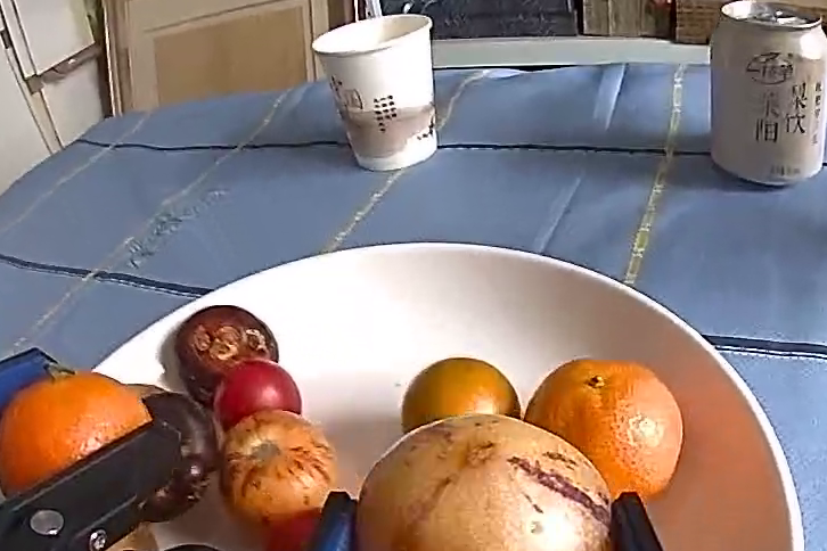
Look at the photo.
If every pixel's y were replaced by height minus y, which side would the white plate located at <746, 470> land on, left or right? right
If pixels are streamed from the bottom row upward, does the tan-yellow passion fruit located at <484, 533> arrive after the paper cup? no
